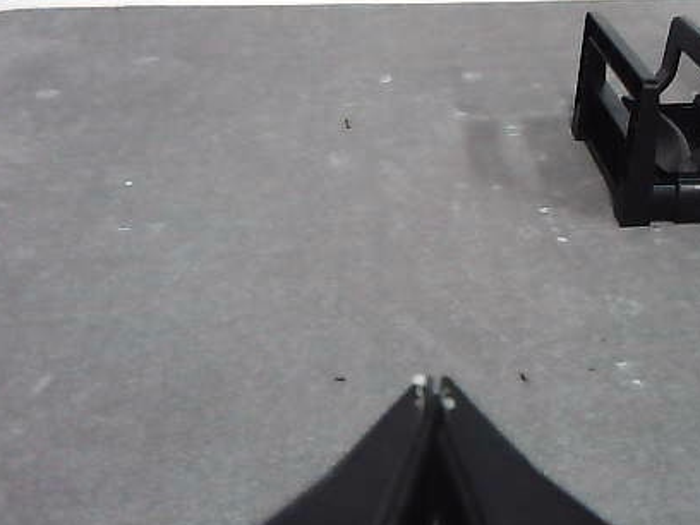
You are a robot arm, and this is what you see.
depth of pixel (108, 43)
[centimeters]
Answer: About 66.7 centimeters.
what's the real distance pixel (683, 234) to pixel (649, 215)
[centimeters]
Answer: I get 2.0 centimeters.
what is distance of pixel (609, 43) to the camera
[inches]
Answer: Maybe 16.3 inches.
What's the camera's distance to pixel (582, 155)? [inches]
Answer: It's 18.4 inches away.
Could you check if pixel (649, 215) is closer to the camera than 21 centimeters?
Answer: Nope.
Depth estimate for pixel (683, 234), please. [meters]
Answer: Around 0.388 meters.
